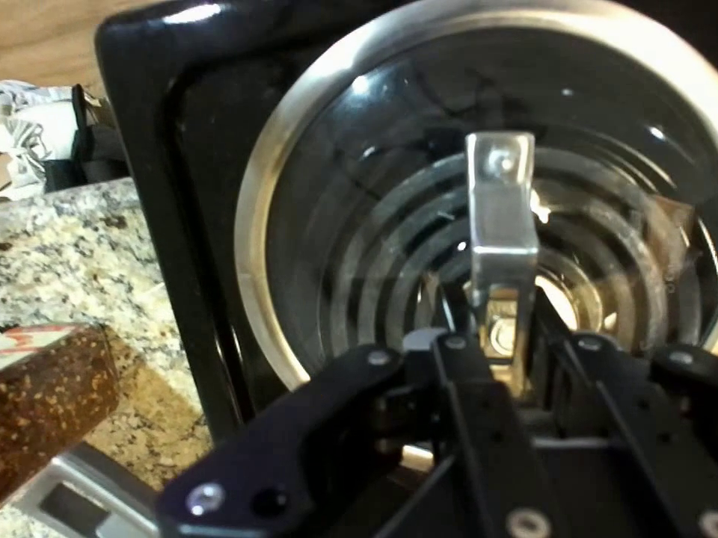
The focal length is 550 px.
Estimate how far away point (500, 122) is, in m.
0.20
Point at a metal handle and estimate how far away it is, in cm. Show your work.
Position in the image: (500, 152)
Endpoints: (471, 264), (536, 262)
Span in the image = sqrt((536 - 471)**2 + (264 - 262)**2) = 65 px
Actual span ~ 1.7 cm
Depth = focal length * actual span / span in the image = 550 * 1.7 / 65 = 14.4 cm
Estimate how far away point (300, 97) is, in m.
0.19
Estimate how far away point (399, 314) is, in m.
0.22
